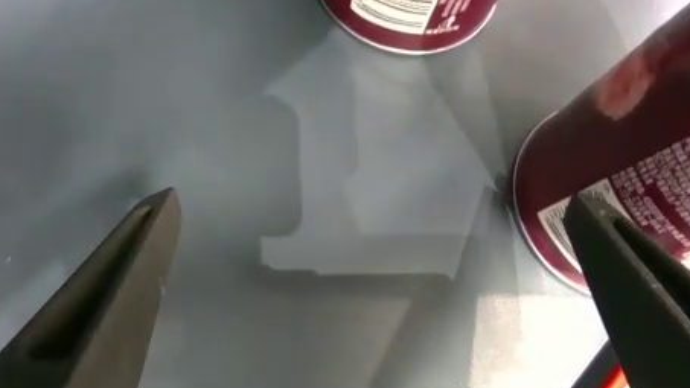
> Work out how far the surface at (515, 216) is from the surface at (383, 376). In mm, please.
Somewhere around 65 mm.
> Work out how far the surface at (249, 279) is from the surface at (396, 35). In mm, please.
Somewhere around 90 mm.
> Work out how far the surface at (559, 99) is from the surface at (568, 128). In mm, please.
Somewhere around 40 mm.
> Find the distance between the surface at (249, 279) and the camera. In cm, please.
I'd estimate 14.5 cm.
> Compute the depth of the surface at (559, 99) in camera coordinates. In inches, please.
It's 6.8 in away.
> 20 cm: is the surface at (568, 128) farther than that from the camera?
No
